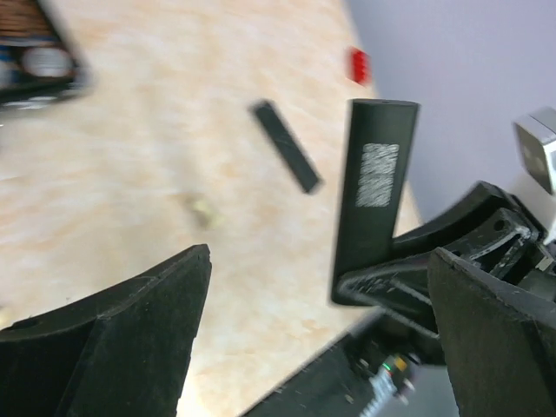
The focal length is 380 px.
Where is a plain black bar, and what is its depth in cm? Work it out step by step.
Position in the image: (280, 135)
Edge pixels: (258, 103), (315, 188)
Size in pixels = √((315 − 258)² + (188 − 103)²) = 102 px
True size ≈ 15.0 cm
Distance = focal length × true size / size in pixels = 380 × 15.0 / 102 = 55.9 cm
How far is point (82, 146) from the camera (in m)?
0.370
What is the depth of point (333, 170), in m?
0.633
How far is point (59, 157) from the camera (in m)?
0.354
